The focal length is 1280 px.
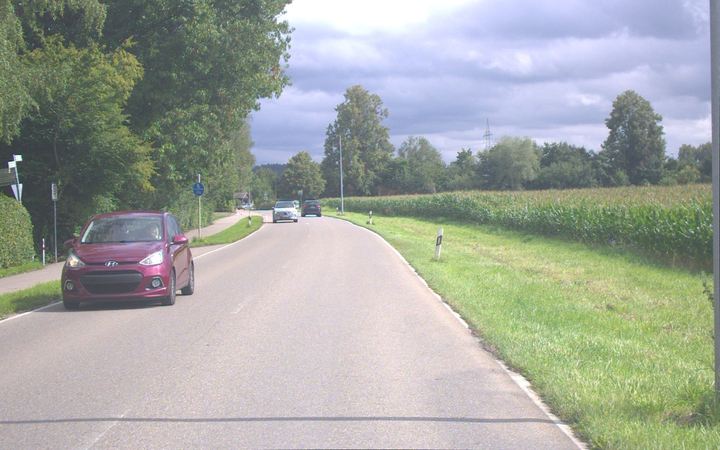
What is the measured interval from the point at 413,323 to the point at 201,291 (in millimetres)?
7344

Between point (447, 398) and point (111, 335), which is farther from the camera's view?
point (111, 335)

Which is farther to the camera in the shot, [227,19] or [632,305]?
[227,19]

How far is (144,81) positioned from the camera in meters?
49.6

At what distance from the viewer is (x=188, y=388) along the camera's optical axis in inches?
417

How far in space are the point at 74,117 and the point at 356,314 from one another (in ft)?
106

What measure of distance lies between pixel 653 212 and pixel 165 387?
29.5m

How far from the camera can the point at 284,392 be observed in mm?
10362

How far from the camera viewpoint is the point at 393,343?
14.0 m

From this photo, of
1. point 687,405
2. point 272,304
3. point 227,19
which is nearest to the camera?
point 687,405

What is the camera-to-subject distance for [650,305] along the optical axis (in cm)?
2048

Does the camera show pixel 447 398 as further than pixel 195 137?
No

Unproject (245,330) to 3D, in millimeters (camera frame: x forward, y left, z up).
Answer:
(15501, 1354, -1322)

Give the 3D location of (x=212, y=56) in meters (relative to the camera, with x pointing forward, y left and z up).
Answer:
(57.17, 6.48, 7.26)

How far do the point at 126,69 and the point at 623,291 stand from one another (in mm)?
30683

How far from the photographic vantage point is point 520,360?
12141 mm

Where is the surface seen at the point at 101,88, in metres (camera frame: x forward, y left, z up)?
(46.66, 9.30, 4.75)

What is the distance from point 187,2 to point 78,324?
4334cm

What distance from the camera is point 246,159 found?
248 feet

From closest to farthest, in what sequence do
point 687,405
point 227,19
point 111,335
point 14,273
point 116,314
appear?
point 687,405
point 111,335
point 116,314
point 14,273
point 227,19

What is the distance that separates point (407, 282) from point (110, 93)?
24886 mm

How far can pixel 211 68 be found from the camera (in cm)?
5702

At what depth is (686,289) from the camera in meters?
23.2
